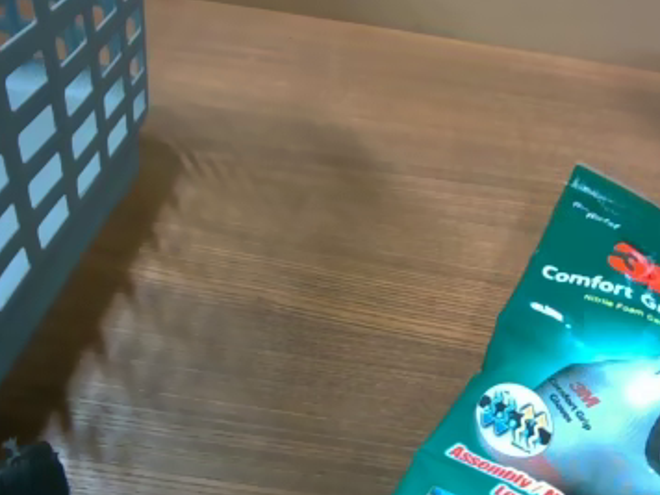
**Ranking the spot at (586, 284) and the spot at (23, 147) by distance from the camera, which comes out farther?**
The spot at (586, 284).

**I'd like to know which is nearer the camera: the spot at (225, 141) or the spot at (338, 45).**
The spot at (225, 141).

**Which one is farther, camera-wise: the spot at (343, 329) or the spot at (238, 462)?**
The spot at (343, 329).

